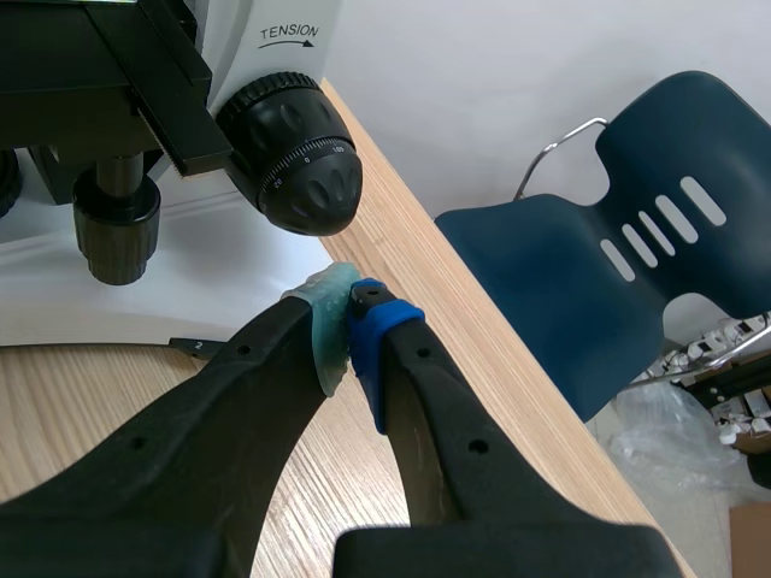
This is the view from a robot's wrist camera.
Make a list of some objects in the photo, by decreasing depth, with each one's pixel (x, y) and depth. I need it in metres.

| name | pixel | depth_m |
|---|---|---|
| clear plastic bag | [667, 441] | 1.372 |
| dark blue chair | [686, 207] | 0.889 |
| white microscope | [327, 128] | 0.190 |

